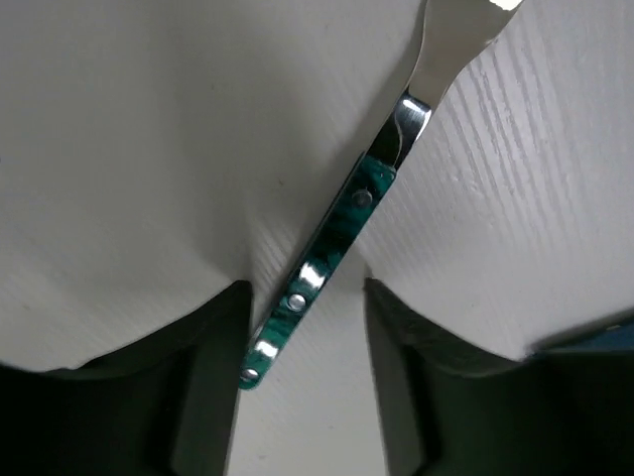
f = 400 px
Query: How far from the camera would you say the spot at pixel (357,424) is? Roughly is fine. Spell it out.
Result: One hundred ninety-seven millimetres.
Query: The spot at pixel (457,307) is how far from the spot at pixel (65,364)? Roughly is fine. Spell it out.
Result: One hundred seventy millimetres.
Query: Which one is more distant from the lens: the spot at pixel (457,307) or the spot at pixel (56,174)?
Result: The spot at pixel (457,307).
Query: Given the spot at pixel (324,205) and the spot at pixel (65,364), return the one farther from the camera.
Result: The spot at pixel (65,364).
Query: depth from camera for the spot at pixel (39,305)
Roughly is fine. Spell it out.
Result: One hundred fifty-five millimetres.
